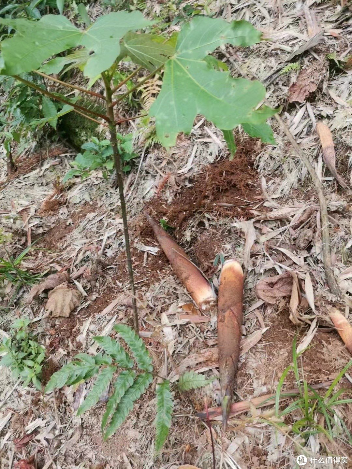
depth reading for the large green leaf at pixel (x=205, y=81): 633 millimetres
the large green leaf at pixel (x=205, y=81) measured width: 220 millimetres
